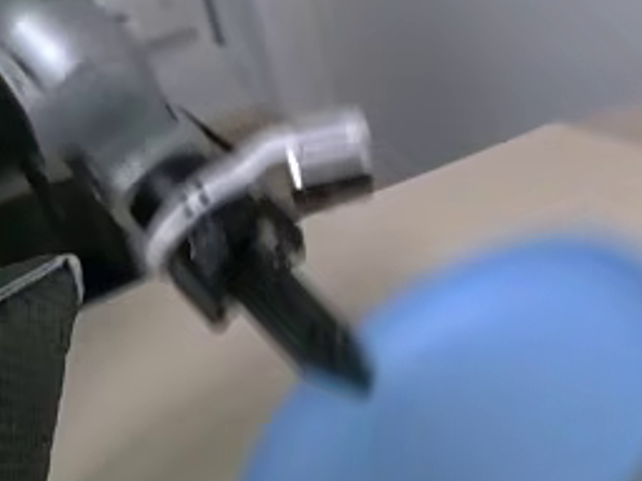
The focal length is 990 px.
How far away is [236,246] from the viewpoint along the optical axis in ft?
1.353

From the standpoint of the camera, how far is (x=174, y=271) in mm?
419

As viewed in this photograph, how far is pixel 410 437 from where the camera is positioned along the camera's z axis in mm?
416

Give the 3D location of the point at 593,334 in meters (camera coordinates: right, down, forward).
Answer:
(0.109, 0.038, 0.396)

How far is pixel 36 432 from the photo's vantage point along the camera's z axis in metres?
0.089

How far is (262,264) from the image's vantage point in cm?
41.5

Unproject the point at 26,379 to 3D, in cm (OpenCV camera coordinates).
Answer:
(-2.6, 1.2, 8.6)

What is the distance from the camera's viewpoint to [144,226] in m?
0.421

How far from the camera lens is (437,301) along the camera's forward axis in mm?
469

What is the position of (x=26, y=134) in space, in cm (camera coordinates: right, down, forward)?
(-12.8, -4.6, 43.2)

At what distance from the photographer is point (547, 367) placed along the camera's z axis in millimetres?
404

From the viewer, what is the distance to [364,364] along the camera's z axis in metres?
0.441
